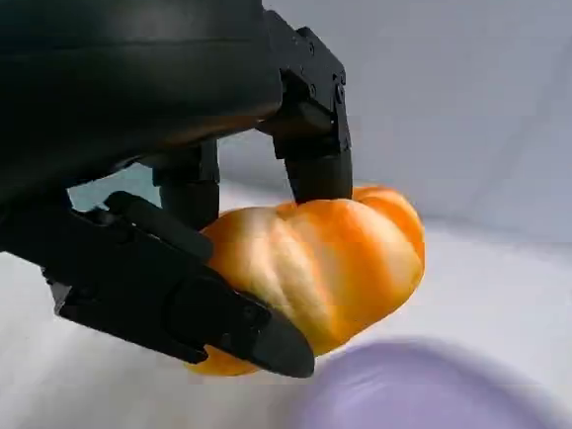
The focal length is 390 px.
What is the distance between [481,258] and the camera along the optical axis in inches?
16.91

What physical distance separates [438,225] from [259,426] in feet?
1.13

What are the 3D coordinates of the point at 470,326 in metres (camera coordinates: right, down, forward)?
(0.157, 0.096, 0.328)

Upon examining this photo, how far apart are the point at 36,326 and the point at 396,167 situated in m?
0.38

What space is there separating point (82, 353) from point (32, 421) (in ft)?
0.14

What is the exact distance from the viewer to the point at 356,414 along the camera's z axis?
0.23 meters

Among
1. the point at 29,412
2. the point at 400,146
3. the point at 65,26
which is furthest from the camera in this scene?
the point at 400,146

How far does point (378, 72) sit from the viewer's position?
39.6 centimetres

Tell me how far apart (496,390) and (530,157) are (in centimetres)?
28.6

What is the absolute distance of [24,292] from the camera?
0.25 m

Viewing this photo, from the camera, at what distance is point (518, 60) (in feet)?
1.25

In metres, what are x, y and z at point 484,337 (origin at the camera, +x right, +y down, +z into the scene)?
(0.164, 0.102, 0.318)

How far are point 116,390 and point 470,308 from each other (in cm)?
29.3

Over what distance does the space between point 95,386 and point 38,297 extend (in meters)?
0.08

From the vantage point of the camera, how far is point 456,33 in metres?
0.37

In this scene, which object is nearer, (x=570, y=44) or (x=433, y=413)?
(x=433, y=413)

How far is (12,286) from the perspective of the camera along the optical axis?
252 millimetres

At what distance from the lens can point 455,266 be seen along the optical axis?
1.326ft

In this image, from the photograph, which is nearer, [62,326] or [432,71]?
[62,326]

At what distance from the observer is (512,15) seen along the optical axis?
0.36 m

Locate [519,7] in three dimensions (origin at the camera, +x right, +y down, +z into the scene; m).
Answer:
(0.216, -0.192, 0.353)

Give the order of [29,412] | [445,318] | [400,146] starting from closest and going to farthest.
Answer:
[29,412]
[445,318]
[400,146]

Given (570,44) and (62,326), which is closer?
(62,326)
